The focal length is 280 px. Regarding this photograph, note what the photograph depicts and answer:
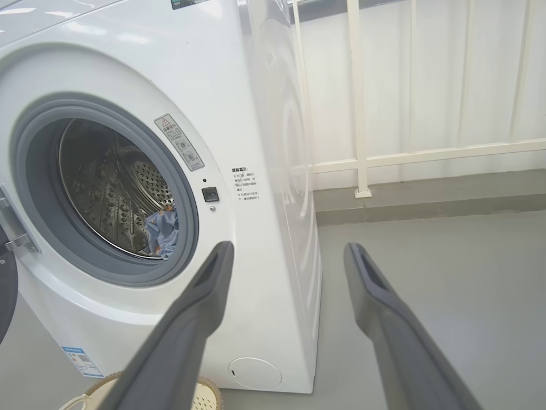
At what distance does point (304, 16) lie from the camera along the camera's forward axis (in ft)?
3.86

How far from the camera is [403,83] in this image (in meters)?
1.18

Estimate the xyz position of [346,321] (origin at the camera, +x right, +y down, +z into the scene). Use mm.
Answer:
(195, 313, 722)

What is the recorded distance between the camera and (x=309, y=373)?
1.715 feet

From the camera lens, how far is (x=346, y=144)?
4.293 ft

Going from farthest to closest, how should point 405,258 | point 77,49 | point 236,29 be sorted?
point 405,258 > point 77,49 > point 236,29

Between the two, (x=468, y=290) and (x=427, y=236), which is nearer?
(x=468, y=290)

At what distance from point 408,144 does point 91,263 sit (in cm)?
125.7

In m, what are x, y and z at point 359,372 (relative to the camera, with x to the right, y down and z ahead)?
(0.190, 0.370, 0.583)

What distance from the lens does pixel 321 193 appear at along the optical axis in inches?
55.26

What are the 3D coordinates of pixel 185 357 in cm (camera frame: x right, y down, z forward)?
(-2.1, 3.6, 6.3)

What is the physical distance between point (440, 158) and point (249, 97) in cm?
114.8

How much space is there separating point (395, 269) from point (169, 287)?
27.57 inches

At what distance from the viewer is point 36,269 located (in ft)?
1.79

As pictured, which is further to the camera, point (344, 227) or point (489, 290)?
point (344, 227)

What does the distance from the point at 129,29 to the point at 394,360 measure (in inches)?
15.92

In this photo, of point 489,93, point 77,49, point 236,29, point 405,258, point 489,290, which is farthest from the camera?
point 489,93

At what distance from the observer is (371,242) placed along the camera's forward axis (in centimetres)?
105.6

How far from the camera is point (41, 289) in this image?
1.826 ft

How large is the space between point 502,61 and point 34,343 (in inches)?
76.50

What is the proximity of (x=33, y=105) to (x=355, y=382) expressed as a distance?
0.76 metres

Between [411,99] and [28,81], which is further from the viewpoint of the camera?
[411,99]

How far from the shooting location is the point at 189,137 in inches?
15.21
